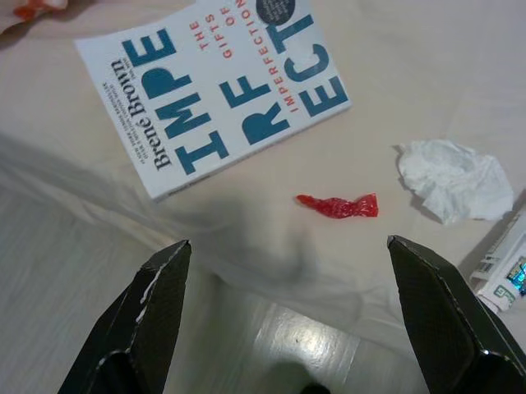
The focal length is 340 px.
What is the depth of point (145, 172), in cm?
27.5
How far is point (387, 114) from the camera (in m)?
0.29
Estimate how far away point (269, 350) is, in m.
0.65
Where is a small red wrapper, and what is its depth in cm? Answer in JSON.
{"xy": [339, 205], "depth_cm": 26.4}
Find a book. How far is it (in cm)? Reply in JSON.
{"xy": [215, 90], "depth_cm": 28.1}
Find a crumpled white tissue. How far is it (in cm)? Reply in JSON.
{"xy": [458, 178], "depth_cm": 26.7}
